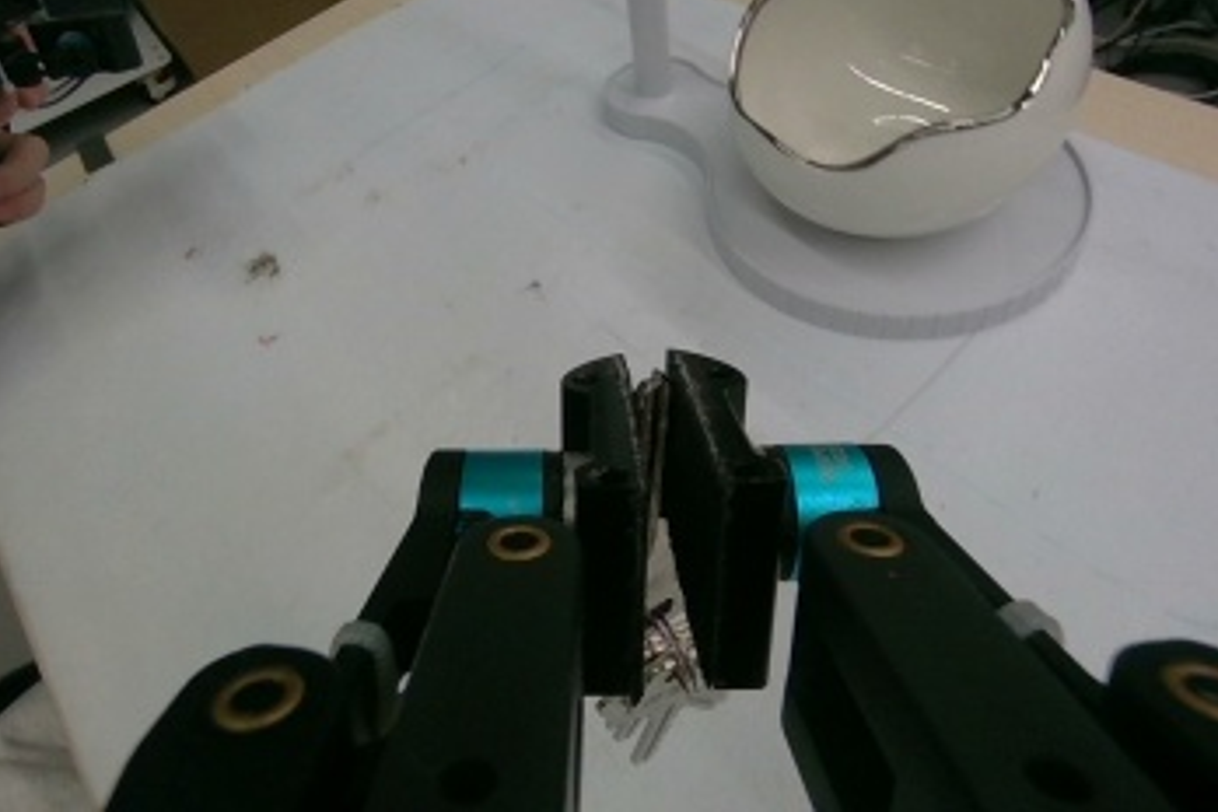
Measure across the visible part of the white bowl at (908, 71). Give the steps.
Real size ≈ 12.3 cm
Edge pixels: (736, 105), (1072, 105)
Size in the image = 1072 − 736 = 336 px
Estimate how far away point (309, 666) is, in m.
0.057
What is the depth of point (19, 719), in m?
0.381
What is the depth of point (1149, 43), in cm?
130.2
